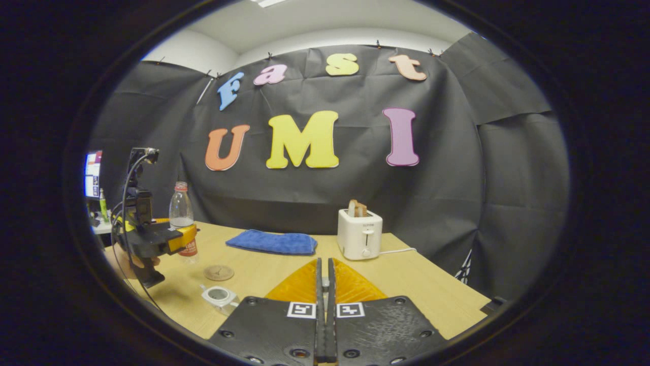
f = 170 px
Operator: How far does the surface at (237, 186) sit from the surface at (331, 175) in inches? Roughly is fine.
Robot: 19 in.
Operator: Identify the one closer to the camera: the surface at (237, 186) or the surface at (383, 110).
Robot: The surface at (383, 110).
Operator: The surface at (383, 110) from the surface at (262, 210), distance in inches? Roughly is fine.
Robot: 31 in.
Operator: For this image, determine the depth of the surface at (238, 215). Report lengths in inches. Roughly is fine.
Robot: 30 in.
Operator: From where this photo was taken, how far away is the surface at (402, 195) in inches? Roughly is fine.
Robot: 25 in.
